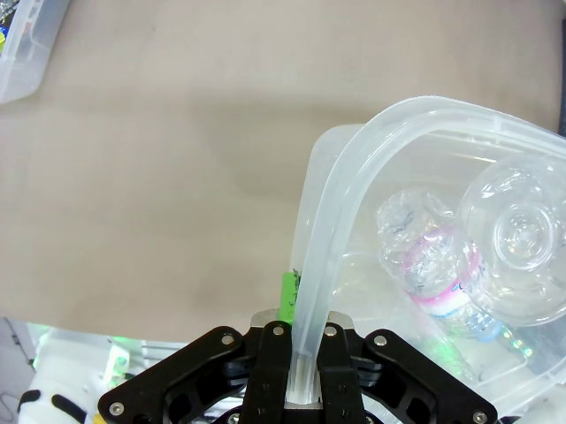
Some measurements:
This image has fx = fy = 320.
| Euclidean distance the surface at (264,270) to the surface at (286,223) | 57 mm |
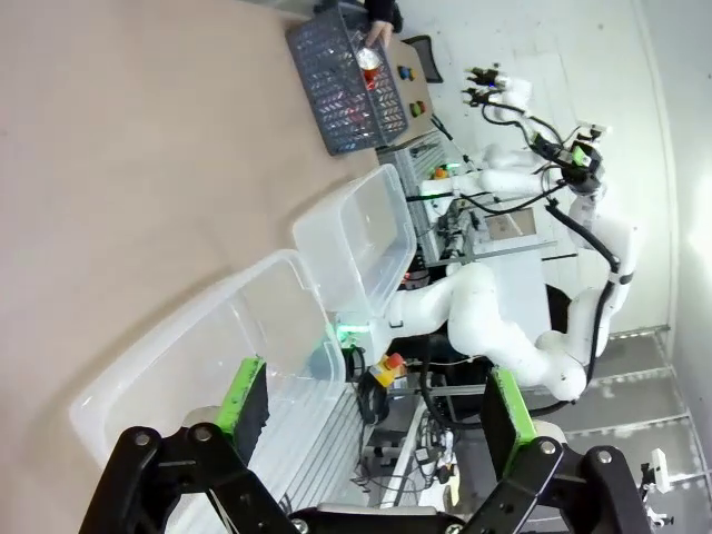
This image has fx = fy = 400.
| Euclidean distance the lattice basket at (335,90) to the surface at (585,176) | 507 mm |
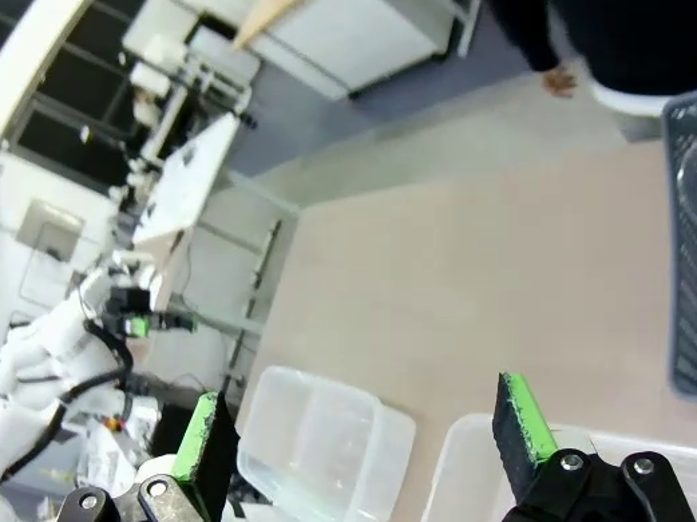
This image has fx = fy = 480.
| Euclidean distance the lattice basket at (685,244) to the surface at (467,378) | 340 mm |
